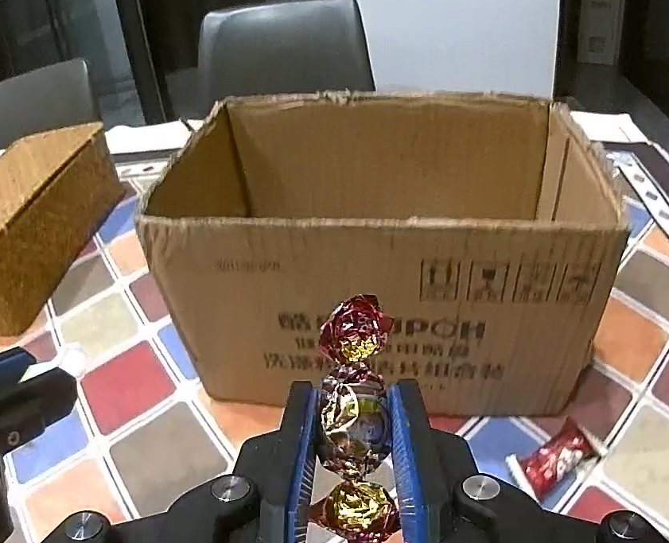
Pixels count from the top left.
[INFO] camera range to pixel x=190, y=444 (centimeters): 29.6
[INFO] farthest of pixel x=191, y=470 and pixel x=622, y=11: pixel x=622, y=11
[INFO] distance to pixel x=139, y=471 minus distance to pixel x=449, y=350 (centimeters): 3.7
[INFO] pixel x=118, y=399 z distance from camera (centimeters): 32.7
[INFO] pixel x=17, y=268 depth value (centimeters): 37.9
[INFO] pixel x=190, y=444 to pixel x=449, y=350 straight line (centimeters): 17.6
